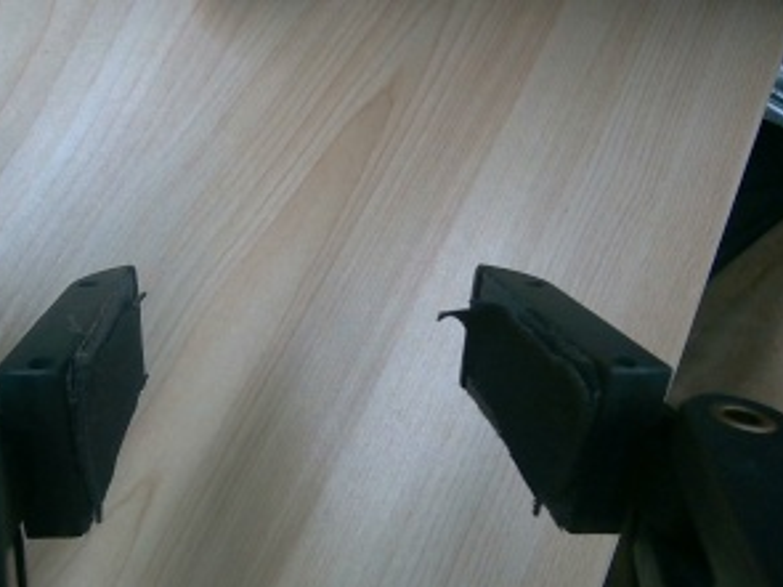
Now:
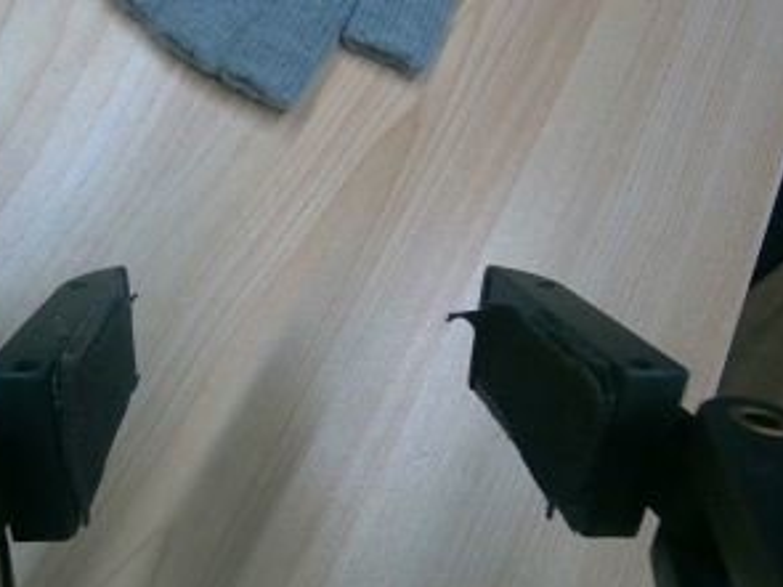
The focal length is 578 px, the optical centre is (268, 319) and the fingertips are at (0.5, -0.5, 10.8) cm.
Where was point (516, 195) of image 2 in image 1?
[488, 166]
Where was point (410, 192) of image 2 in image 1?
[384, 164]
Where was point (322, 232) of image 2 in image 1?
[300, 202]
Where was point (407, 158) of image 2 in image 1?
[383, 130]
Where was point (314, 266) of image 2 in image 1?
[292, 235]
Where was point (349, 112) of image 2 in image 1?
[326, 89]
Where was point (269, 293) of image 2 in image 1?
[248, 260]
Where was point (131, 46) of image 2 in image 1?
[117, 27]
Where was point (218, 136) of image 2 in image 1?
[200, 113]
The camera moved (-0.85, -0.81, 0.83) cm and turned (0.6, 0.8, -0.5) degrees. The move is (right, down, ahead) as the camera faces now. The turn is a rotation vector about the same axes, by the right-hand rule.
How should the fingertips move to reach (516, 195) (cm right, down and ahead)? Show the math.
Match in image 1: (488, 166)
Lens distortion: small
Without the rotation = (488, 166) rotated by (-0.6, -0.8, 0.5) degrees = (480, 175)
Parallax in x = 480 − 516 = -36 px
Pixels from centre = 480 − 268 = 212 px
Depth = (focal length × move right − pixels from centre × move ahead) / parallax = (578 × (-0.85) − 212 × 0.83) / (-36) = (-491.3 − 175.96) / (-36) = -667.26 / (-36) = 18.5 cm
Right of the camera = (x − centre x) × depth / focal length = (516 − 268) × 18.5 / 578 = 7.9 cm
Down from the camera = (y − centre y) × depth / focal length = (195 − 319) × 18.5 / 578 = -4.0 cm
Offset = (right, down, depth) − fingertips = (7.9, -4.0, 18.5) − (0.5, -0.5, 10.8) = (7.4, -3.5, 7.7) cm
Between the fingers? no
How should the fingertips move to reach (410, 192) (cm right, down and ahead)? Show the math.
Match in image 1: (384, 164)
Lens distortion: small
Without the rotation = (384, 164) rotated by (-0.6, -0.8, 0.5) degrees = (377, 172)
Parallax in x = 377 − 410 = -33 px
Pixels from centre = 377 − 268 = 109 px
Depth = (focal length × move right − pixels from centre × move ahead) / parallax = (578 × (-0.85) − 109 × 0.83) / (-33) = (-491.3 − 90.47) / (-33) = -581.77 / (-33) = 17.6 cm
Right of the camera = (x − centre x) × depth / focal length = (410 − 268) × 17.6 / 578 = 4.3 cm
Down from the camera = (y − centre y) × depth / focal length = (192 − 319) × 17.6 / 578 = -3.9 cm
Offset = (right, down, depth) − fingertips = (4.3, -3.9, 17.6) − (0.5, -0.5, 10.8) = (3.8, -3.4, 6.8) cm
Between the fingers? no
